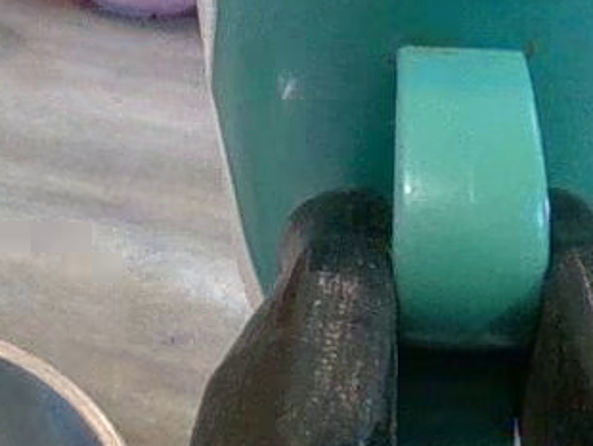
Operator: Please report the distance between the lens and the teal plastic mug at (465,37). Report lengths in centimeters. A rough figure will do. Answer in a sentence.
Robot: From where the picture was taken, the teal plastic mug at (465,37) is about 9 cm away.
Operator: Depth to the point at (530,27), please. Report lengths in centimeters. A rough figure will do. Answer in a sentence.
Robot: From where the picture was taken, the point at (530,27) is about 8 cm away.
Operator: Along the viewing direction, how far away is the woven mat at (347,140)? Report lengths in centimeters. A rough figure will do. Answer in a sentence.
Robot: I don't see the woven mat anywhere in the frame.
